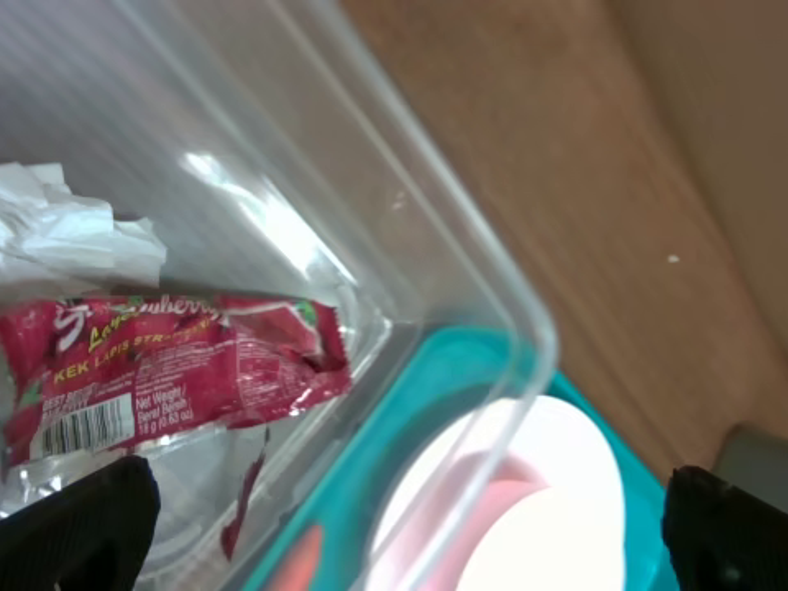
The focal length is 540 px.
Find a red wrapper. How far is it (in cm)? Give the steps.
Pixel: (138, 368)
Edge pixels: (15, 384), (339, 335)
Apparent span = sqrt((339 - 15)^2 + (384 - 335)^2) = 328 px
True span ≈ 12.0 cm
Distance from the camera = focal length * true span / apparent span = 540 * 12.0 / 328 = 19.8 cm
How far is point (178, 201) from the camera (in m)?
0.221
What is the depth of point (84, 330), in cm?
16.0
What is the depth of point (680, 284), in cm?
40.5
